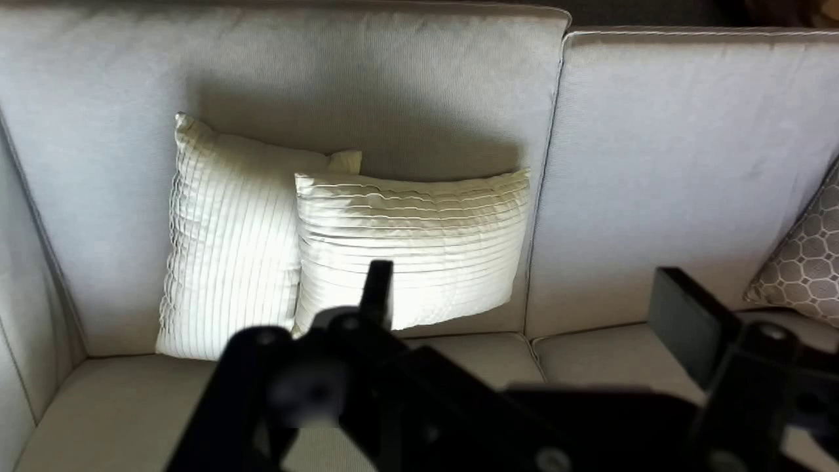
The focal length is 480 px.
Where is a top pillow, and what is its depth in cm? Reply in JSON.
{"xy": [419, 245], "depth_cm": 68.7}
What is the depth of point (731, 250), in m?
1.039
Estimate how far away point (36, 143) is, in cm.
71.4
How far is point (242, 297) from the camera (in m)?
0.735
